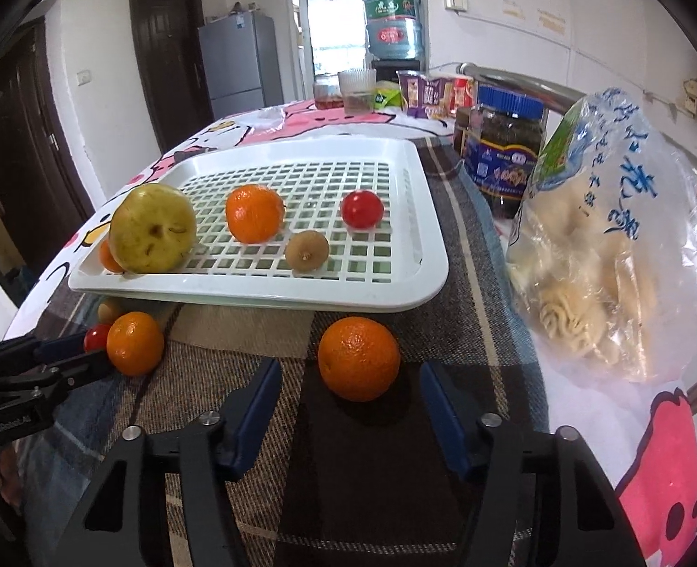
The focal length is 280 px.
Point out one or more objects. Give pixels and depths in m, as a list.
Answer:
- mandarin [135, 343]: 0.126 m
- longan [306, 251]: 0.164 m
- cherry tomato [362, 209]: 0.191 m
- big yellow-green pomelo [153, 229]: 0.153 m
- white slotted tray [424, 278]: 0.136 m

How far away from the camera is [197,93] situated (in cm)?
174.1

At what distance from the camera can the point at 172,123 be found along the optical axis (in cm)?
155.7

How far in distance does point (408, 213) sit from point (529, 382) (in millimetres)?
143

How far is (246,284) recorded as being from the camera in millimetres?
136

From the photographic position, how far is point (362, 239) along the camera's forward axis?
7.86 inches

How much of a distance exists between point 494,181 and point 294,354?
0.218 meters

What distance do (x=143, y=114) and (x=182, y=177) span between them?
5.787 ft

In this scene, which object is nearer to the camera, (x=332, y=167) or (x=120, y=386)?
(x=120, y=386)

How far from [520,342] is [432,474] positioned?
9.3cm

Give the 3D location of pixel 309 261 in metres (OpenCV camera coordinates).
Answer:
(-0.023, -0.013, 0.165)

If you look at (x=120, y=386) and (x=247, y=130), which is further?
(x=247, y=130)

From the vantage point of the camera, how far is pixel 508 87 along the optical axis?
1.606ft

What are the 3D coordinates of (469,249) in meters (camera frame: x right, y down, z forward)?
(0.093, -0.027, 0.201)

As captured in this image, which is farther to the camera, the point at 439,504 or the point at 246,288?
the point at 246,288

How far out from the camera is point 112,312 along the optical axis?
0.153m

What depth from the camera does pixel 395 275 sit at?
172 millimetres

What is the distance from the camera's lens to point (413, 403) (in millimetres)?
125
